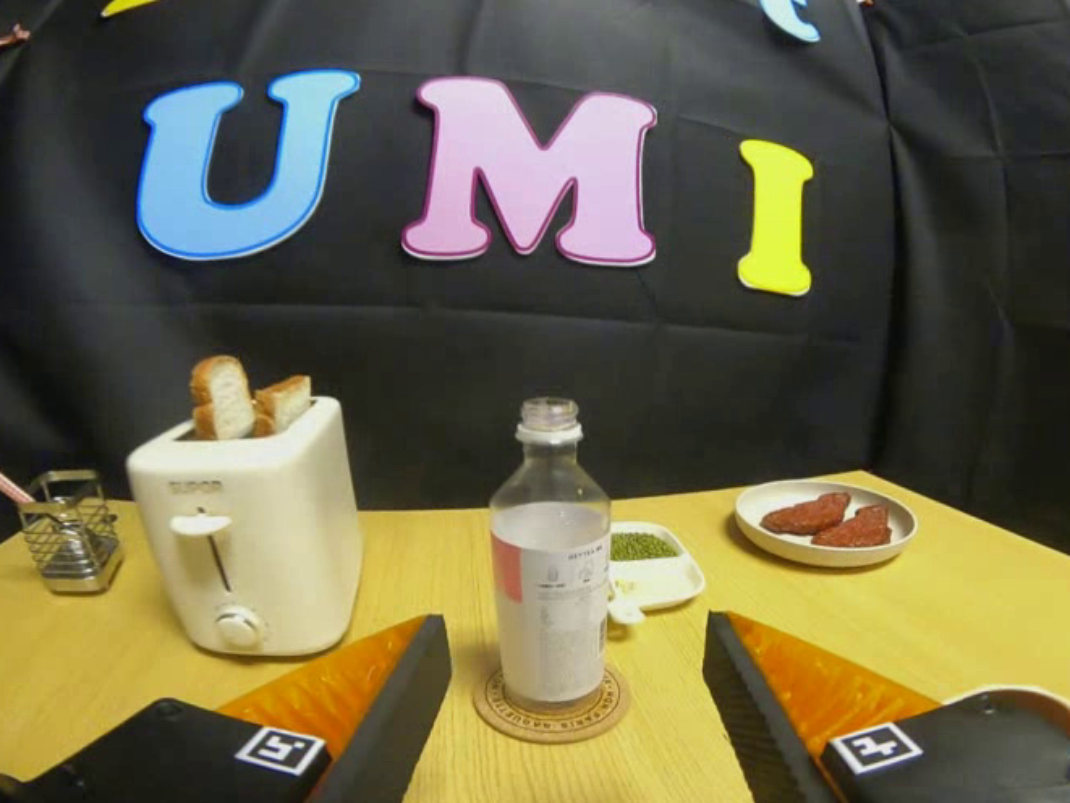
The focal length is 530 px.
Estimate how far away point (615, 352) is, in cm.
68.4
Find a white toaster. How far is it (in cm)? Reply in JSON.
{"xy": [246, 501], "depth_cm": 23.2}
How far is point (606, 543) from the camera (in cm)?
22.7
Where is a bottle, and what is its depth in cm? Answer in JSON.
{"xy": [549, 509], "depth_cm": 21.3}
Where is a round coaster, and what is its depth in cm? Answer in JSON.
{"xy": [535, 727], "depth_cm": 22.2}
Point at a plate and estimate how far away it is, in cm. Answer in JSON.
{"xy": [772, 496], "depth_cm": 56.7}
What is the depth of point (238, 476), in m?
0.23
